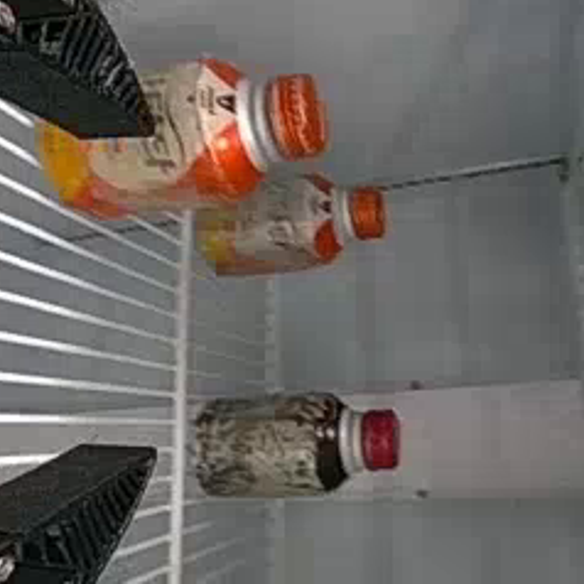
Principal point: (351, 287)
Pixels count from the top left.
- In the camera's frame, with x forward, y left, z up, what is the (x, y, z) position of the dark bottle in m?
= (0.317, 0.041, -0.094)
